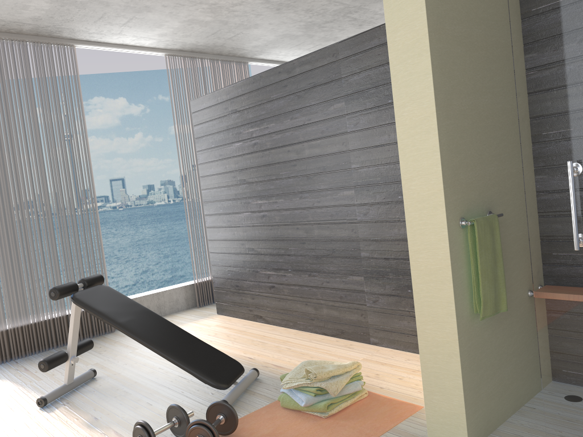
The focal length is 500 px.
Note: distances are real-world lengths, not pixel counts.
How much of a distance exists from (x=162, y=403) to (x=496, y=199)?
7.17ft

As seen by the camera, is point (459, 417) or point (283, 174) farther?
point (283, 174)

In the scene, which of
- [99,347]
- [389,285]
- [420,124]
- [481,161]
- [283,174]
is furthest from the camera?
[99,347]

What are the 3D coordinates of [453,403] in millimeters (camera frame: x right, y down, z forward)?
(685, 781, 2136)

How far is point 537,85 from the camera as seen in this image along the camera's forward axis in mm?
1752

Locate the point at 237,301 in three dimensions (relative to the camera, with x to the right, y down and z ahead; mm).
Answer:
(-517, 788, 4803)

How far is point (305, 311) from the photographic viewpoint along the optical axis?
4.09 m

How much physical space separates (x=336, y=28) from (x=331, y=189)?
2340mm

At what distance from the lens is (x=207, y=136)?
482 centimetres

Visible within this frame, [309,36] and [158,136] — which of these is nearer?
[309,36]

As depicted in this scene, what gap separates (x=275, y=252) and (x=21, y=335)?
2291 mm

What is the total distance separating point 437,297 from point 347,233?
5.09 feet

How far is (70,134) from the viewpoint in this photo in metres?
4.64

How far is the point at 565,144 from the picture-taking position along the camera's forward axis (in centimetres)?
171

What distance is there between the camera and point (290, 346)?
378cm

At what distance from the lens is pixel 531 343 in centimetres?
254

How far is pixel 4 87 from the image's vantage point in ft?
14.1

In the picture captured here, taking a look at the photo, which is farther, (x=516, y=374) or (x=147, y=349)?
(x=147, y=349)

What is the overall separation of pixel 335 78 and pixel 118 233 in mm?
31450

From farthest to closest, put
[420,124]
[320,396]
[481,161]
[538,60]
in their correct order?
1. [320,396]
2. [481,161]
3. [420,124]
4. [538,60]

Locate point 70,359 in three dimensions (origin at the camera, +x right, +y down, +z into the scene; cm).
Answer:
(-145, 92, 331)

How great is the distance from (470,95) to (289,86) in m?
1.93

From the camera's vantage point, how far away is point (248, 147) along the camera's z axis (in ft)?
14.3
